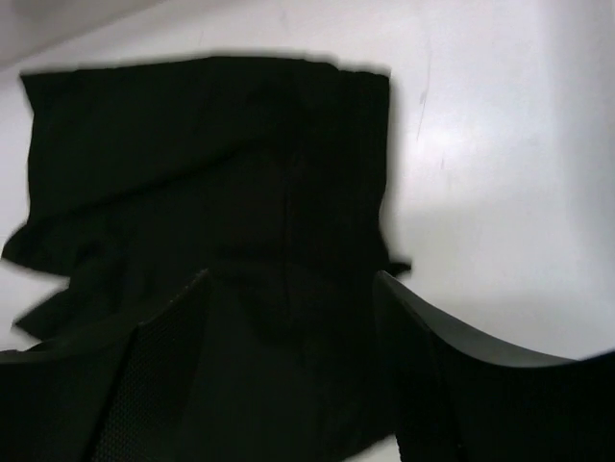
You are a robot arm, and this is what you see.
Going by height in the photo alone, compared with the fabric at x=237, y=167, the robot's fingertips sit lower.
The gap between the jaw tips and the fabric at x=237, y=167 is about 25.5 centimetres.
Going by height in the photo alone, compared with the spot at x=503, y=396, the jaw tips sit higher.
